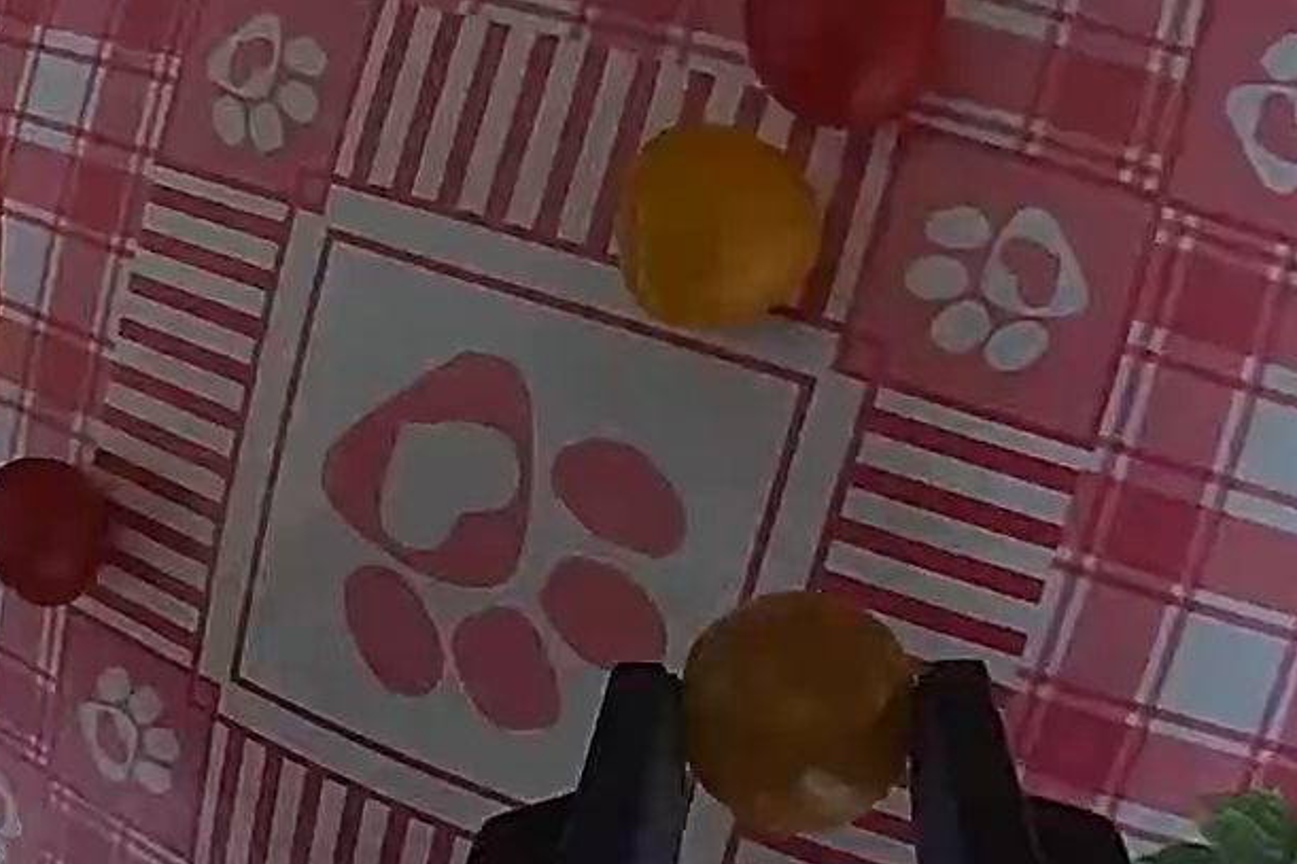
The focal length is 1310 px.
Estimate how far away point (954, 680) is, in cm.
11.6
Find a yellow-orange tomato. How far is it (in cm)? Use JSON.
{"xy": [797, 707], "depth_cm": 11.2}
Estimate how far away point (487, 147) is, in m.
0.15
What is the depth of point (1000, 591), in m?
0.14
